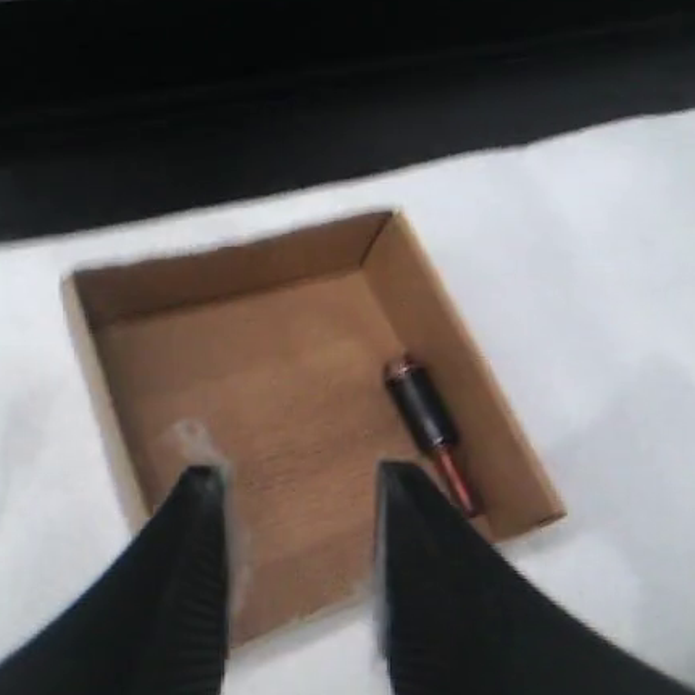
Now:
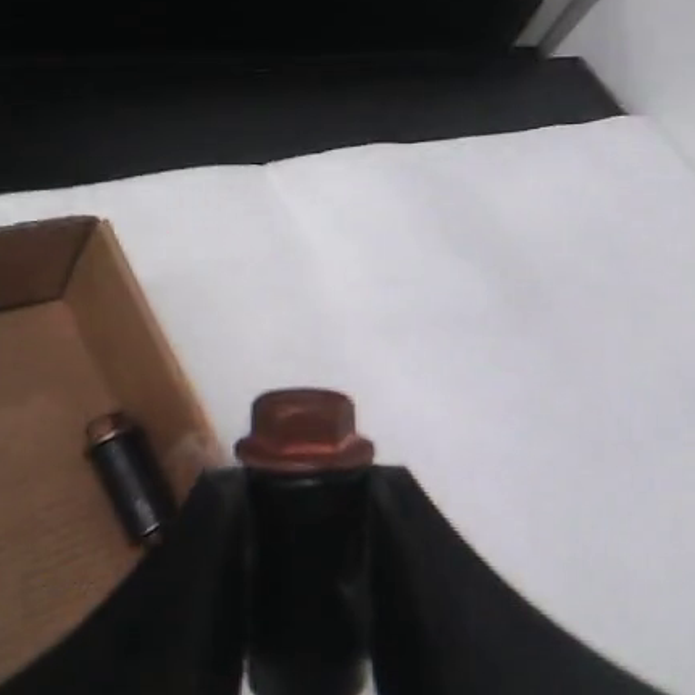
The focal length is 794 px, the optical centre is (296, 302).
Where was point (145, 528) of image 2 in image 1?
[433, 441]
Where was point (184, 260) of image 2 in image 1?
[454, 234]
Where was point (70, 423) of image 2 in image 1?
[372, 361]
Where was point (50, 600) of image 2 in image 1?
[366, 486]
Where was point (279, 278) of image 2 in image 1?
[536, 247]
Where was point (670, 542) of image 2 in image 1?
out of view
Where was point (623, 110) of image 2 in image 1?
out of view
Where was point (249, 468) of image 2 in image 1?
moved
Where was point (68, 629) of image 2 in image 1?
[379, 508]
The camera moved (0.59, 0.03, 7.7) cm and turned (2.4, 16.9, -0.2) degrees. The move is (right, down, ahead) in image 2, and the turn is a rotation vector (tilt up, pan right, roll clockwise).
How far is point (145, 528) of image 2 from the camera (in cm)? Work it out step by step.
Same point in image 1: (433, 441)
Lens distortion: small
Without the rotation = (433, 441) rotated by (-2.4, -16.9, 0.2) degrees = (197, 475)
Shift in y = 475 - 528 = -53 px
Pixels from centre = 475 - 302 = 173 px
Depth = (focal length * move down - pixels from centre * move ahead) / shift = (794 * 0.03 - 173 * 7.7) / (-53) = (23.82 - 1332.1) / (-53) = -1308.28 / (-53) = 24.7 cm
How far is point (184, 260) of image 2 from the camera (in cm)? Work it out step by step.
Same point in image 1: (454, 234)
Lens distortion: small
Without the rotation = (454, 234) rotated by (-2.4, -16.9, 0.2) degrees = (218, 269)
Shift in x = 218 - 184 = 34 px
Pixels from centre = 218 - 296 = -78 px
Depth = (focal length * move right - pixels from centre * move ahead) / shift = (794 * 0.59 - (-78) * 7.7) / 34 = (468.46 - (-600.6)) / 34 = 1069.06 / 34 = 31.4 cm
